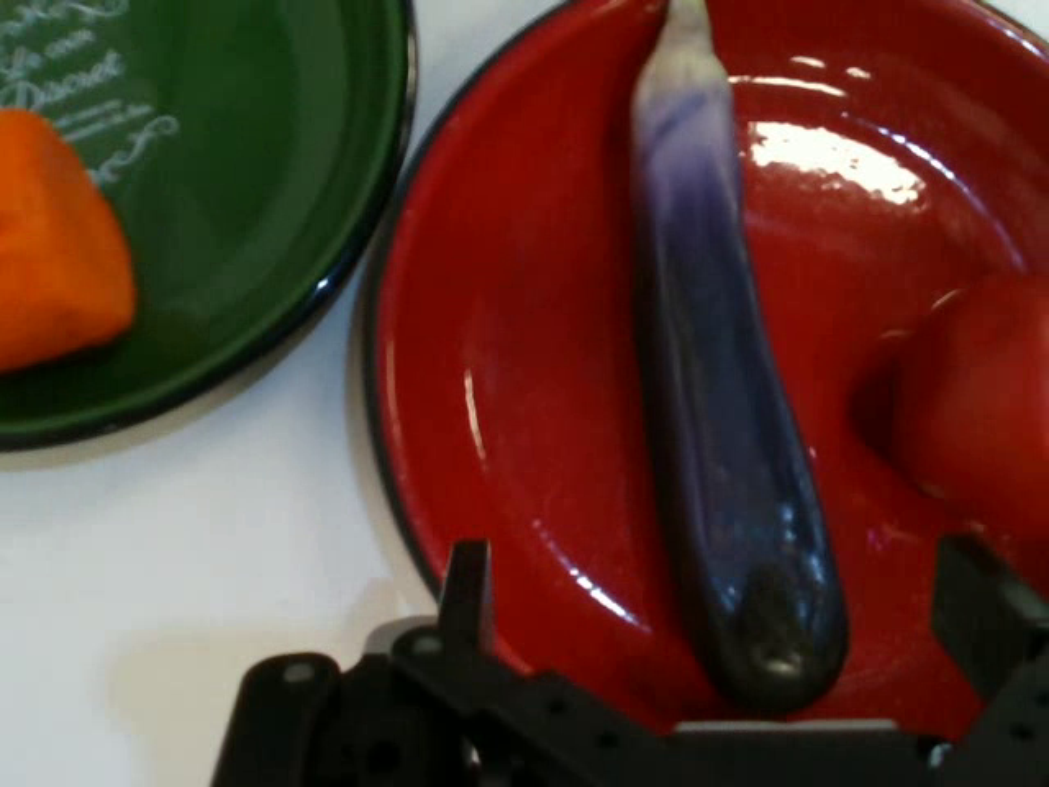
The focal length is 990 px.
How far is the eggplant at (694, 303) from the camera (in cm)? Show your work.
Real size: about 18.6 cm
Edge pixels: (643, 69), (785, 711)
Apparent size = sqrt((785 - 643)^2 + (711 - 69)^2) = 658 px
Depth = focal length * real size / apparent size = 990 * 18.6 / 658 = 28.0 cm
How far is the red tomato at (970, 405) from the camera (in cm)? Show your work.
Real size: about 6.4 cm
Edge pixels: (970, 287), (970, 517)
Apparent size = 517 - 287 = 230 px
Depth = focal length * real size / apparent size = 990 * 6.4 / 230 = 27.5 cm
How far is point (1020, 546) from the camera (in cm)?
30.0
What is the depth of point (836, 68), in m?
0.32
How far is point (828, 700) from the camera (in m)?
0.29
